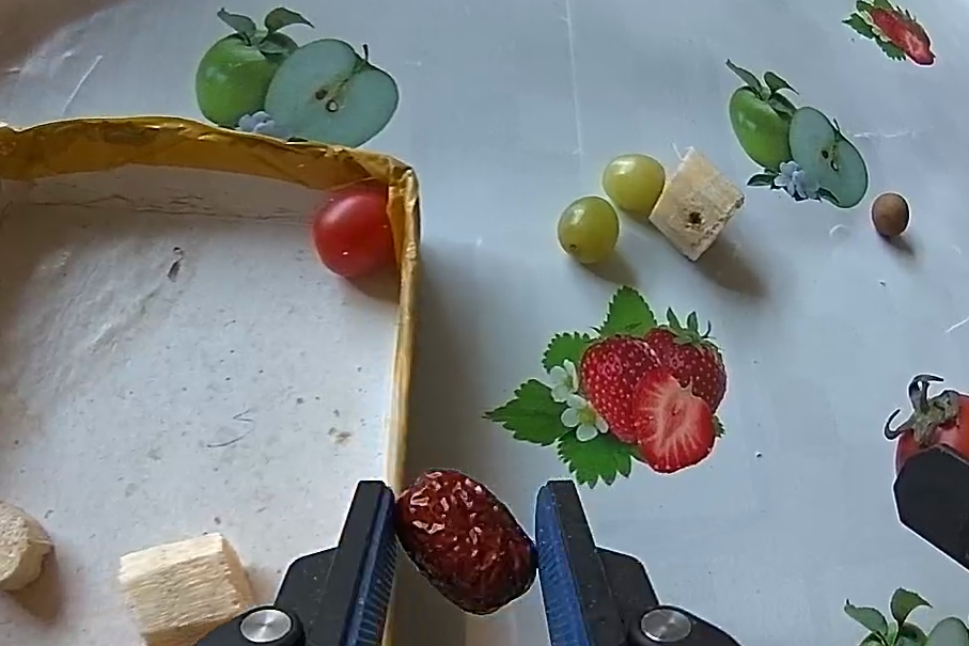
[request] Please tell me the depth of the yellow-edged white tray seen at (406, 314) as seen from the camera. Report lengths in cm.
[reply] It's roughly 19.2 cm from the lens.
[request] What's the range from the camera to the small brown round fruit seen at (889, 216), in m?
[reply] Roughly 0.280 m from the viewpoint.
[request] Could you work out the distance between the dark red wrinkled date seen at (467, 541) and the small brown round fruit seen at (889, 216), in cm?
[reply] Looks like 28.8 cm.
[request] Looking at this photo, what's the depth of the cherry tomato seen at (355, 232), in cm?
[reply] About 21.8 cm.
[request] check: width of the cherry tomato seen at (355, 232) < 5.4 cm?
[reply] Yes.
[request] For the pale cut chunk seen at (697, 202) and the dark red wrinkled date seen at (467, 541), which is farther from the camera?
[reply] Looks like the pale cut chunk.
